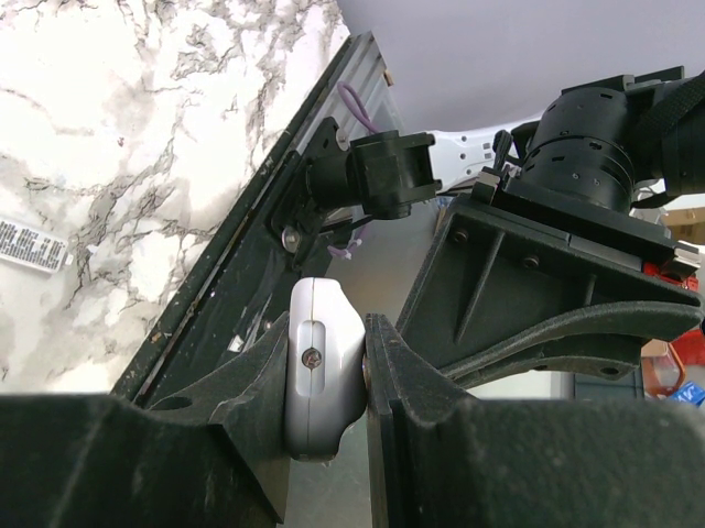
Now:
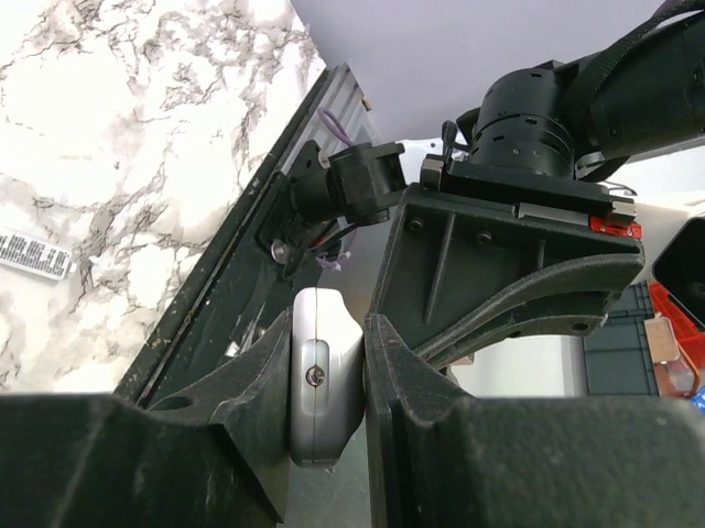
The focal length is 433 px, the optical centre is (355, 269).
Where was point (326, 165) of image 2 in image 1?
[344, 146]
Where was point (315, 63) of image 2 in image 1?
[339, 30]
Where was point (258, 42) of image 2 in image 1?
[280, 3]
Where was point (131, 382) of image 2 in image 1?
[129, 379]
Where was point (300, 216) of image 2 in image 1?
[313, 201]
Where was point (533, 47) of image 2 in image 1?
[576, 33]
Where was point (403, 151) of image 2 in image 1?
[434, 142]
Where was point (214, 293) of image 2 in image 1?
[219, 284]
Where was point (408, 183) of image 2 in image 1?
[435, 179]
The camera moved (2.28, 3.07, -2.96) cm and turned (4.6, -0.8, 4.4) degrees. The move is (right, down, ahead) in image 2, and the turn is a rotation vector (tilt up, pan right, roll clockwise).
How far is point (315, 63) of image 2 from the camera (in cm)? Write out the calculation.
In image 1: (339, 30)
Lens distortion: small
With the camera's turn undone = (339, 30) rotated by (-4.6, 0.8, -4.4) degrees = (329, 75)
Parallax in x = 329 − 315 = 14 px
Pixels from centre = 329 − 355 = -26 px
Depth = (focal length × move right − pixels from centre × move ahead) / parallax = (433 × 2.28 − (-26) × (-2.96)) / 14 = (987.24 − 76.96) / 14 = 910.28 / 14 = 65.0 cm
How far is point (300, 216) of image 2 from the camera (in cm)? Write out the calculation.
In image 1: (313, 201)
Lens distortion: small
With the camera's turn undone = (313, 201) rotated by (-4.6, 0.8, -4.4) degrees = (316, 239)
Parallax in y = 239 − 216 = 23 px
Pixels from centre = 239 − 269 = -30 px
Depth = (focal length × move down − pixels from centre × move ahead) / parallax = (433 × 3.07 − (-30) × (-2.96)) / 23 = (1329.31 − 88.8) / 23 = 1240.51 / 23 = 53.9 cm
